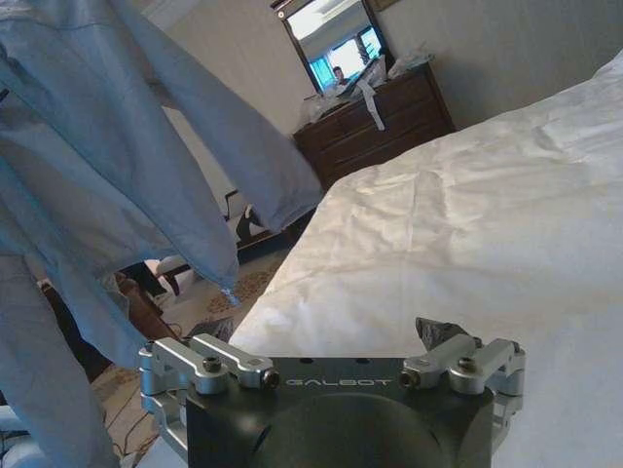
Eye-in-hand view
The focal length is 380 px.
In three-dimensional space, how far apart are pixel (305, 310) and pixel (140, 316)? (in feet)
1.2 feet.

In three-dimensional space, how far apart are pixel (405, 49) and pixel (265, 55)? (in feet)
4.1 feet.

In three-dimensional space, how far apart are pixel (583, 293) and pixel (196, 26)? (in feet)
12.9 feet.

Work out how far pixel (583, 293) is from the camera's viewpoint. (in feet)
1.5 feet.

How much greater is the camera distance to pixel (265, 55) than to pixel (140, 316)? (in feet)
8.6 feet.

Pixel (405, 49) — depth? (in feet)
10.3 feet.

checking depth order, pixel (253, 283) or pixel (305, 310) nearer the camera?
Pixel (305, 310).

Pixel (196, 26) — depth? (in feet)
11.6 feet.

